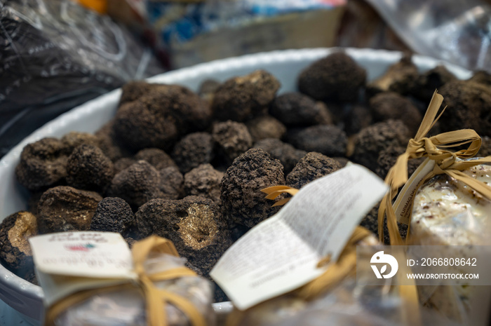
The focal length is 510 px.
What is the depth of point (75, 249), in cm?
22.3
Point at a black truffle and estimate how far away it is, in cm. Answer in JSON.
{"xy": [160, 118], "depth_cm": 37.3}
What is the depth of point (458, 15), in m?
0.514
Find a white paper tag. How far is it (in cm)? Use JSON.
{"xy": [298, 237], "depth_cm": 22.7}
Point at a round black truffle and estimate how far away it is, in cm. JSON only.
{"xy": [250, 187], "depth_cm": 27.2}
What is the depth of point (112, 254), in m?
0.224
